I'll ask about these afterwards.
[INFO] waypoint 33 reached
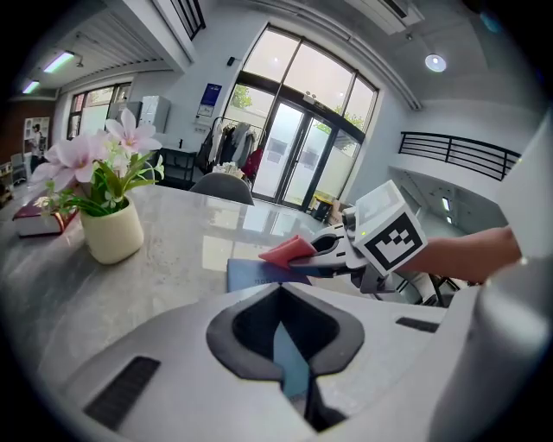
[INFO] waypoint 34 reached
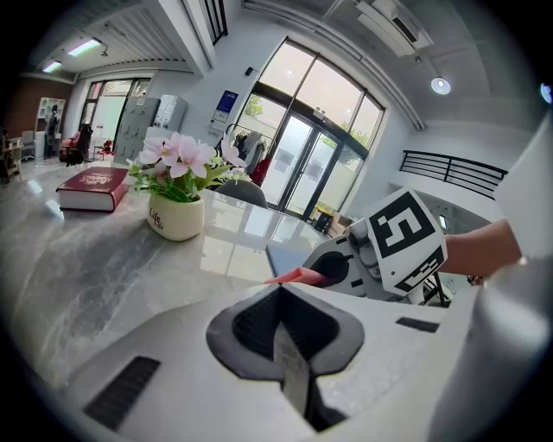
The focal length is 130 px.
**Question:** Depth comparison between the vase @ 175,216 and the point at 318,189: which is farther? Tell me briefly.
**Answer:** I think the point at 318,189.

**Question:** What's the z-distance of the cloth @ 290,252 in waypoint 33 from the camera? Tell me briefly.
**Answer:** It's 207 mm away.

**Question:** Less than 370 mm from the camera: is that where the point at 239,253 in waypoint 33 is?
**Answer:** Yep.

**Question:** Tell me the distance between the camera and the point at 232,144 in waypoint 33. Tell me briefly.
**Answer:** 2185 mm.

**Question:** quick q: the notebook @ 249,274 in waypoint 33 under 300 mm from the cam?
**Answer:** Yep.

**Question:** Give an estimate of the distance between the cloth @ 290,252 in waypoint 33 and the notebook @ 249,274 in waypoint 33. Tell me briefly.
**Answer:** I'd say 81 mm.

